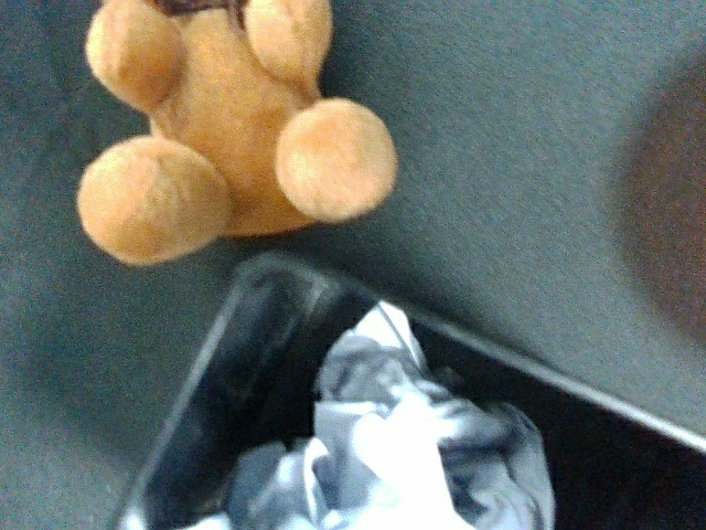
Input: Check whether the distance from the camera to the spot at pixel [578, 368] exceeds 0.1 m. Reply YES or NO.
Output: YES
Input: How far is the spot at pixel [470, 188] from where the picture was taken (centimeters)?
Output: Approx. 22.1 cm
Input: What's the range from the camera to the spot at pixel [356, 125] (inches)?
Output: Approx. 6.0 in
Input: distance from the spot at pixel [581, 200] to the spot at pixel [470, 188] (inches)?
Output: Approx. 1.4 in
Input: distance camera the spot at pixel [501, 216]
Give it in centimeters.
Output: Approx. 22.1 cm
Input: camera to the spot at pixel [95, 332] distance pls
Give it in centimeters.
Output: Approx. 22.6 cm
